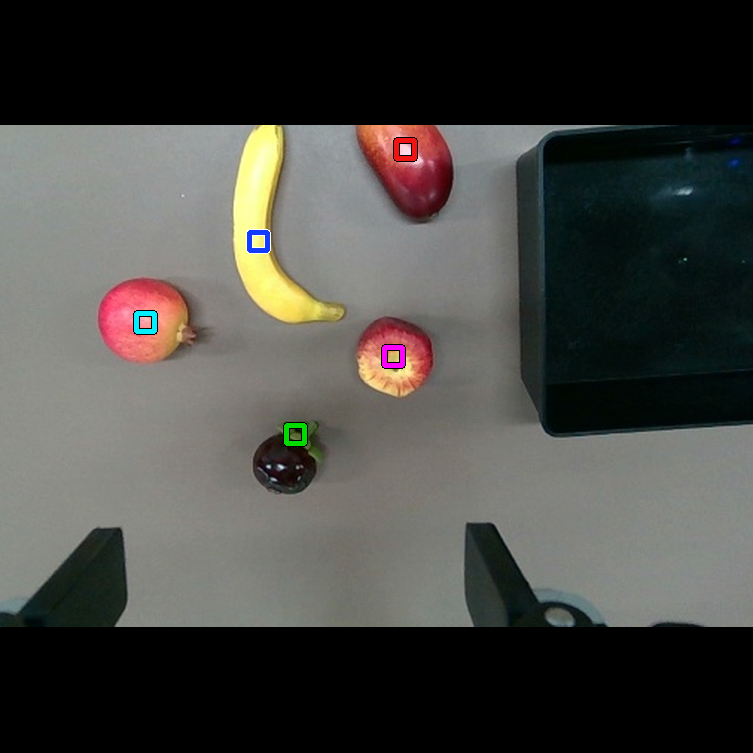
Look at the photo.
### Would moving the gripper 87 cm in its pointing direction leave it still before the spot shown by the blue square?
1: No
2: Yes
1

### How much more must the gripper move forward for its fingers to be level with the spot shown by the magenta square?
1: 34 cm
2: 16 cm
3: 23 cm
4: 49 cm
1

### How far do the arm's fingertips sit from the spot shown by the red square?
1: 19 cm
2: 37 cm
2

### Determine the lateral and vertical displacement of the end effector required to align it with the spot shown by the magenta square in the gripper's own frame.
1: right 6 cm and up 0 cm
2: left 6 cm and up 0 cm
1

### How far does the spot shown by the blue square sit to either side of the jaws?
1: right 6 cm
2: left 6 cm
2

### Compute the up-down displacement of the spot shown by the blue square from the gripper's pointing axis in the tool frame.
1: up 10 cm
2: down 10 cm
1

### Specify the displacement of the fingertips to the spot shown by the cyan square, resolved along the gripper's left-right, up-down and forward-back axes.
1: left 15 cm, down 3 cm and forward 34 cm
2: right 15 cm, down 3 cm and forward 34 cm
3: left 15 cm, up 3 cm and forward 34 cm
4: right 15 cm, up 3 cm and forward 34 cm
3

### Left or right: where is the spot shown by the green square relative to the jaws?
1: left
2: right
1

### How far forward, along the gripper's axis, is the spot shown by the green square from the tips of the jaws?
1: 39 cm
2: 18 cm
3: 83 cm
1

